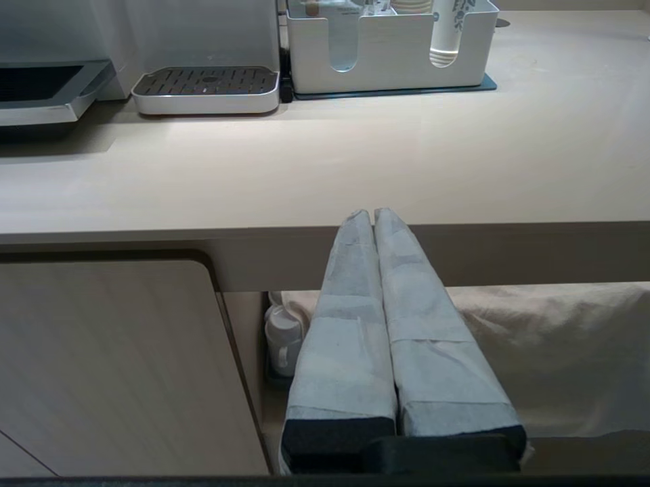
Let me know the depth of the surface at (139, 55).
61.2 cm.

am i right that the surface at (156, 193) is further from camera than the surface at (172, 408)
No.

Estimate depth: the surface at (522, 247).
44.9 cm.

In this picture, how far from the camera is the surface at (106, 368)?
58.8 cm.

